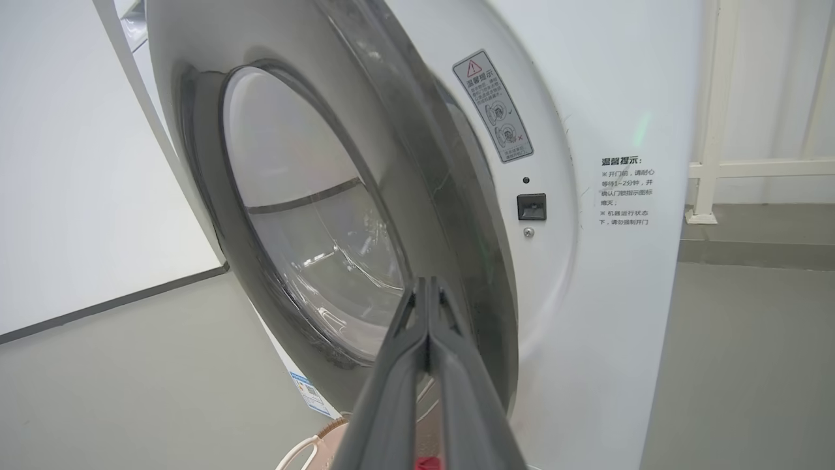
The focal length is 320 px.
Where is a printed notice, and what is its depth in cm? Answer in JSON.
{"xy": [477, 74], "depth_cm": 23.3}
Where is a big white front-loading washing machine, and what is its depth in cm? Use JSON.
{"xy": [531, 138], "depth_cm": 23.3}
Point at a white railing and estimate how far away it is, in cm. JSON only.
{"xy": [712, 168], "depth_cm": 88.0}
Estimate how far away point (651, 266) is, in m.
0.22
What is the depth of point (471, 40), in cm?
22.4
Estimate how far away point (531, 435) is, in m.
0.36
